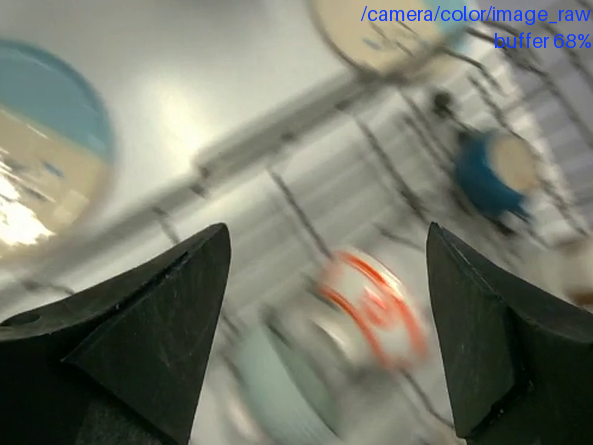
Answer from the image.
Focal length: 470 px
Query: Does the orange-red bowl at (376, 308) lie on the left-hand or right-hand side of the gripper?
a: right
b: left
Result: a
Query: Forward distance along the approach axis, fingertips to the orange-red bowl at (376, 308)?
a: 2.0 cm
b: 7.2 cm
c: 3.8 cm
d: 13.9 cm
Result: b
